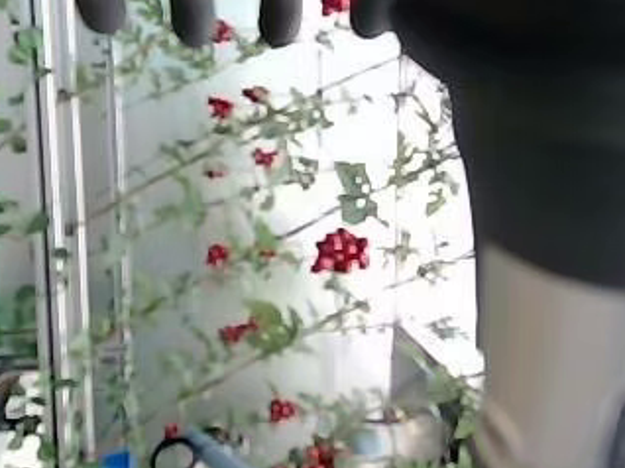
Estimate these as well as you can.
Operator: Which one is less deep in the scene, the spot at pixel (547, 59) or the spot at pixel (502, 364)?
Options: the spot at pixel (502, 364) | the spot at pixel (547, 59)
Robot: the spot at pixel (547, 59)
Operator: Where along the depth axis is the spot at pixel (478, 181), counting from the camera?
Options: 80 mm | 119 mm | 177 mm | 263 mm
Robot: 80 mm
Operator: depth of the spot at pixel (574, 134)
Options: 17 mm | 8 mm | 33 mm | 66 mm
Robot: 66 mm
Operator: The spot at pixel (447, 28) vs the spot at pixel (488, 347), which is nearer the lens?
Options: the spot at pixel (447, 28) | the spot at pixel (488, 347)
Robot: the spot at pixel (447, 28)
Operator: Find the depth of the spot at pixel (600, 85).
Options: 62 mm | 35 mm
Robot: 62 mm
Operator: what's the real distance the spot at pixel (547, 59) to the spot at pixel (478, 181)
Measure in mm.
Robot: 20 mm
Operator: Checking: how far is the spot at pixel (447, 28) from the spot at pixel (574, 134)?
Options: 38 mm | 18 mm
Robot: 18 mm
